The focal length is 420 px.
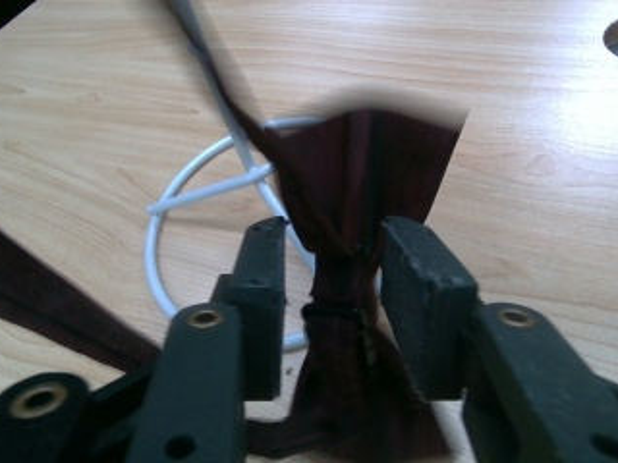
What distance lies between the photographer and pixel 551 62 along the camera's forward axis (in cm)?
23.2

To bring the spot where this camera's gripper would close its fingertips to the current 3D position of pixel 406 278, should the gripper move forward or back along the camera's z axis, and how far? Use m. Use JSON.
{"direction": "back", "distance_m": 0.028}

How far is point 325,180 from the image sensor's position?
0.387ft

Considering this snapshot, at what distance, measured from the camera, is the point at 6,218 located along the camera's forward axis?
253 mm

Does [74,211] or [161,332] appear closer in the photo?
[161,332]

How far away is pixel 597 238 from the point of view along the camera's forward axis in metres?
0.170

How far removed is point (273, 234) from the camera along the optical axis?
9.8 cm

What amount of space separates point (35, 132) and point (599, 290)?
35.1cm

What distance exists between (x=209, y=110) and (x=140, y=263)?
0.370 feet

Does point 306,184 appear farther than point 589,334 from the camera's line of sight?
No

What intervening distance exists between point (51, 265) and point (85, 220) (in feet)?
0.099

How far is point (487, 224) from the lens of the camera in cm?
18.4

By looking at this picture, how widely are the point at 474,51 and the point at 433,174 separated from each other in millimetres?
173

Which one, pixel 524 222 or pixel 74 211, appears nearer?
pixel 524 222

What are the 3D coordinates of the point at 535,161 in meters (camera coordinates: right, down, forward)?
(0.106, -0.033, 0.198)

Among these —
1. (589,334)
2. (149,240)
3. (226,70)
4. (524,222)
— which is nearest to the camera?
(589,334)

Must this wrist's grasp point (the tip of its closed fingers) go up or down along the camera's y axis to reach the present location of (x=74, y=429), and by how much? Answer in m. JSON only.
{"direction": "down", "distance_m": 0.018}

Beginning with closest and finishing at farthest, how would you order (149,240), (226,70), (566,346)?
1. (566,346)
2. (149,240)
3. (226,70)

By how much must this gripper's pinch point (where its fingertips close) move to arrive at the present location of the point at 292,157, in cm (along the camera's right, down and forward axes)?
(-1.2, -2.7, 0.5)

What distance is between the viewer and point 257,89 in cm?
27.2

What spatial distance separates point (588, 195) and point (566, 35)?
0.384 ft

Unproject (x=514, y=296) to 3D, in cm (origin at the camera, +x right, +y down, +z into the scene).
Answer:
(8.0, 2.5, 16.4)

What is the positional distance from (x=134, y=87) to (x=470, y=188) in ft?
0.806

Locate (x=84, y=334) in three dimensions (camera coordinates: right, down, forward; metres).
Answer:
(-0.105, 0.048, 0.194)

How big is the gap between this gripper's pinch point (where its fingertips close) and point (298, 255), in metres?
0.083

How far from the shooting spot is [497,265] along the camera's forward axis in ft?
0.568

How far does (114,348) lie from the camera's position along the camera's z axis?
18.7 centimetres
